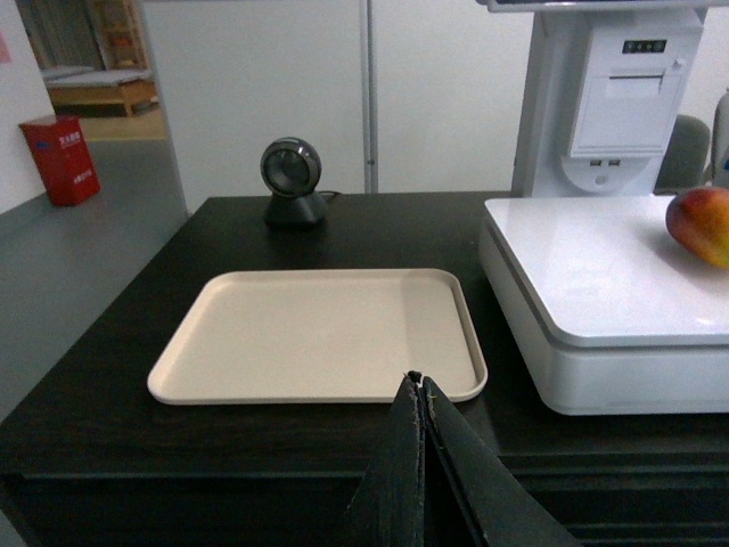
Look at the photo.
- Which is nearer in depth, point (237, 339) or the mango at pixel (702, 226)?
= mango at pixel (702, 226)
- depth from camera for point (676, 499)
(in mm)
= 350
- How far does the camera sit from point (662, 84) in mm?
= 535
